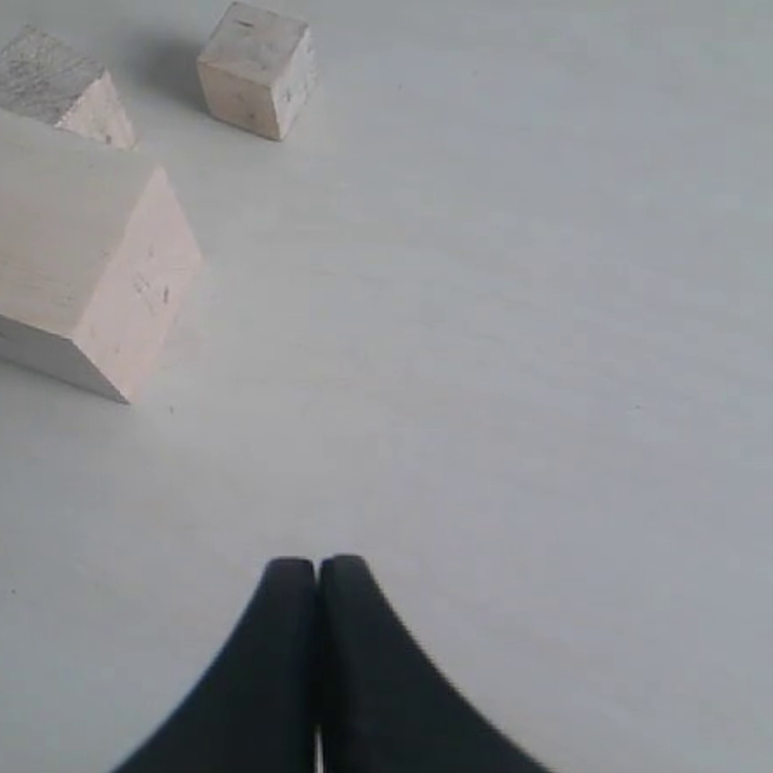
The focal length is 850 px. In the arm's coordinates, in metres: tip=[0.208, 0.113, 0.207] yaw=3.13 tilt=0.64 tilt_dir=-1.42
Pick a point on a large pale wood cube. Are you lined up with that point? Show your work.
Large pale wood cube: pixel (49, 247)
Spot straight below the gripper: (366, 628)
Offset right in the image ≈ -0.115 m
Offset up in the image ≈ 0.134 m
Image right, in the arm's axes = (cos(yaw), sin(yaw)) = (cos(3.13), sin(3.13)) = (-1.000, 0.012)
Image up, in the arm's axes = (-sin(yaw), cos(yaw)) = (-0.012, -1.000)
Move = offset right × image right + offset up × image up = -0.115 × (-1.000, 0.012) + 0.134 × (-0.012, -1.000) = (0.113, -0.135) m
New position = tip + move = (0.208, 0.113) + (0.113, -0.135) = (0.321, -0.022) m
Distance to move = √(0.113² + (-0.135)²) = 0.176 m
Lined up (within 0.02 m)? 0.176 ≥ 0.02, so no
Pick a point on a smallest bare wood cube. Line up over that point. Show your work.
Smallest bare wood cube: pixel (257, 68)
Spot straight below the gripper: (366, 628)
Offset right in the image ≈ -0.048 m
Offset up in the image ≈ 0.241 m
Image right, in the arm's axes = (cos(yaw), sin(yaw)) = (cos(3.13), sin(3.13)) = (-1.000, 0.012)
Image up, in the arm's axes = (-sin(yaw), cos(yaw)) = (-0.012, -1.000)
Move = offset right × image right + offset up × image up = -0.048 × (-1.000, 0.012) + 0.241 × (-0.012, -1.000) = (0.045, -0.242) m
New position = tip + move = (0.208, 0.113) + (0.045, -0.242) = (0.253, -0.129) m
Distance to move = √(0.045² + (-0.242)²) = 0.246 m
Lined up before moving (within 0.02 m)? 0.246 ≥ 0.02, so no
